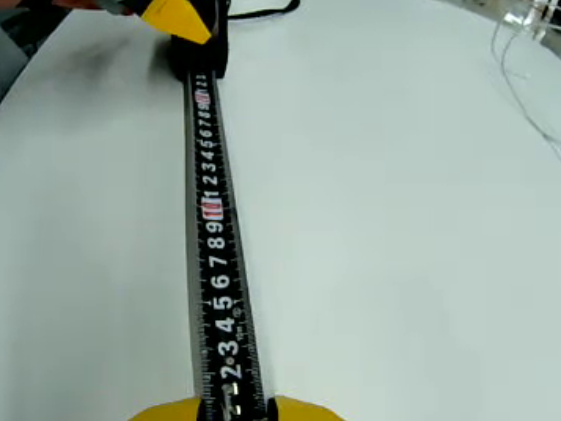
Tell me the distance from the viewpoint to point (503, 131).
Approx. 27.2 centimeters.
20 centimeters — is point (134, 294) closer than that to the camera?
Yep.
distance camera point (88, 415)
Approx. 10.5 centimeters.
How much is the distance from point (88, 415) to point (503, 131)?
Approx. 38.6 centimeters.
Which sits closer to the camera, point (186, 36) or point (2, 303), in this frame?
Point (2, 303).
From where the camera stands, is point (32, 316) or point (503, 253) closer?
Point (32, 316).
